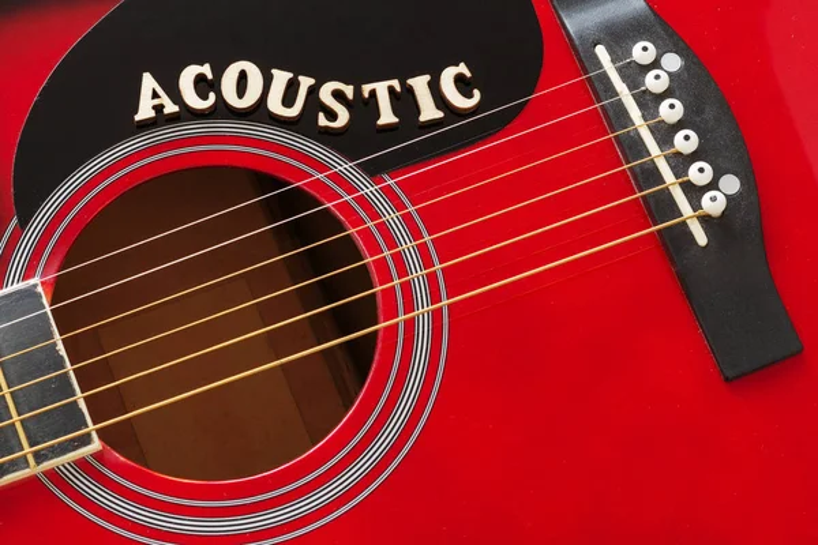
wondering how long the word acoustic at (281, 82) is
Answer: 11.0 cm
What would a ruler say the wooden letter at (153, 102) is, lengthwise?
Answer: 1.6 cm
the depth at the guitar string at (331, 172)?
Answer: 47.0 cm
